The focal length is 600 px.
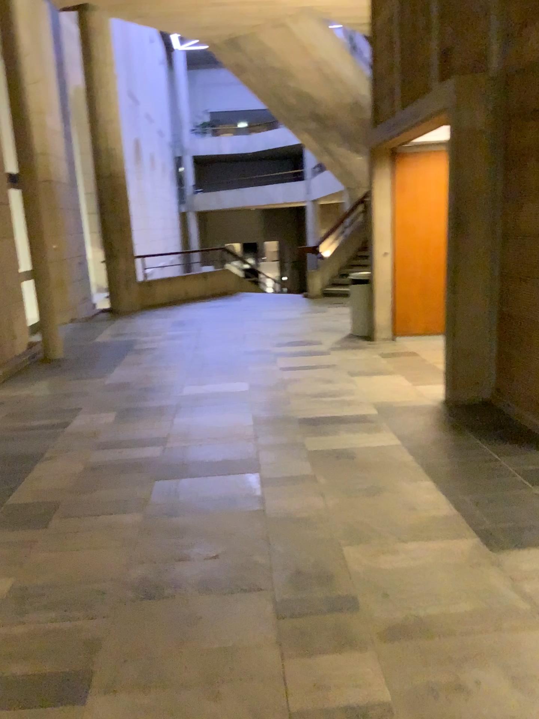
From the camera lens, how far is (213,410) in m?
4.47

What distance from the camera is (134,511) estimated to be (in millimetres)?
2947

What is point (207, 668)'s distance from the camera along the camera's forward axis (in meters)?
1.88

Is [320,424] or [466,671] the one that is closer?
[466,671]

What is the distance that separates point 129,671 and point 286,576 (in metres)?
0.70

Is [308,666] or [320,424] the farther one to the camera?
[320,424]

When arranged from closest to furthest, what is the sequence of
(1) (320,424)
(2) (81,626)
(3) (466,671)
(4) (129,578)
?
1. (3) (466,671)
2. (2) (81,626)
3. (4) (129,578)
4. (1) (320,424)

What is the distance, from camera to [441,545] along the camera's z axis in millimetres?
2506

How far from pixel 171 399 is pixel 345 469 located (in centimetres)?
191

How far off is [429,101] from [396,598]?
345cm

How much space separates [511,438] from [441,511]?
112cm

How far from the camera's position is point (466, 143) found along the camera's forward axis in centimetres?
412

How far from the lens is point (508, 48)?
3.73m

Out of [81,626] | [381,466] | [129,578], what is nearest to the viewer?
[81,626]

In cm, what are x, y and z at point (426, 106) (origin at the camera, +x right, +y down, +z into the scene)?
(113, -175, 427)

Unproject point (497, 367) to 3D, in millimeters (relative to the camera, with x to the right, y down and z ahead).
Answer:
(1607, 115, 4199)

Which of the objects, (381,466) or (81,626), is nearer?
(81,626)

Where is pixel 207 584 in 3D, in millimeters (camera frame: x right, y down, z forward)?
(-235, 903, 2320)

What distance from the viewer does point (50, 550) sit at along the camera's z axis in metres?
2.63

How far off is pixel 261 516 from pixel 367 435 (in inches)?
47.5

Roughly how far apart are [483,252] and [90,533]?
124 inches

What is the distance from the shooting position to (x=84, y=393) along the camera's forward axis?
4.98 meters

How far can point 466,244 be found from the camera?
4254 mm
